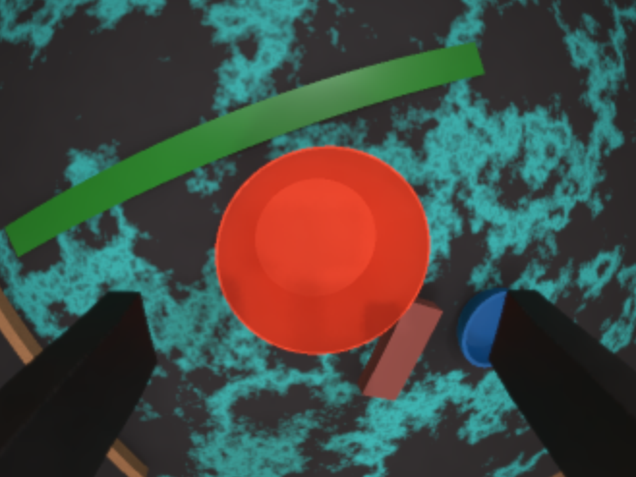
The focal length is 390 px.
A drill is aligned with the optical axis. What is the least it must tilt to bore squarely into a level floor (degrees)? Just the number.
17
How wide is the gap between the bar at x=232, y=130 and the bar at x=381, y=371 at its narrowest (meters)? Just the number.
0.100
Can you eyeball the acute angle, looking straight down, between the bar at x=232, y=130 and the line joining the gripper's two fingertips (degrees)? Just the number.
20
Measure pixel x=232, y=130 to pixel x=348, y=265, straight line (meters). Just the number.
0.087
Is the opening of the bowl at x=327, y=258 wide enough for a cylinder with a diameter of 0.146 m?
Nope
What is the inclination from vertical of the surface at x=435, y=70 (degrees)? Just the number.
90
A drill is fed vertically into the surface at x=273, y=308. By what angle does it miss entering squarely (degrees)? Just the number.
61
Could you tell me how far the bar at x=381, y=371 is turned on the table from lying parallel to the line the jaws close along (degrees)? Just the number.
69
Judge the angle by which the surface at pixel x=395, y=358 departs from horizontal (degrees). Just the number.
1
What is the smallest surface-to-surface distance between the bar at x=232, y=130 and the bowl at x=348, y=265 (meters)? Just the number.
0.020
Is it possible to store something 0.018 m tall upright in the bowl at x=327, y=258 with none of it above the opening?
Yep
